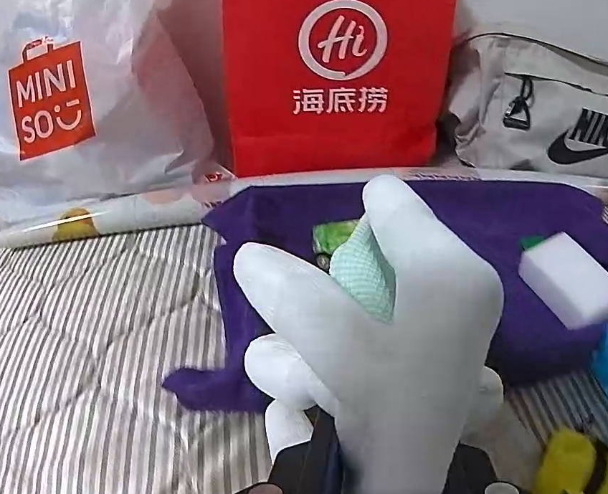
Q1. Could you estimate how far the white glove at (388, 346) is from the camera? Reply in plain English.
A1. The camera sees the white glove at (388, 346) at a depth of 0.083 m.

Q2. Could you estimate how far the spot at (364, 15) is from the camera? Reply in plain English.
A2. The camera sees the spot at (364, 15) at a depth of 0.379 m.

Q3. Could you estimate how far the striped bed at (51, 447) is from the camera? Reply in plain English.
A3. The camera sees the striped bed at (51, 447) at a depth of 0.232 m.

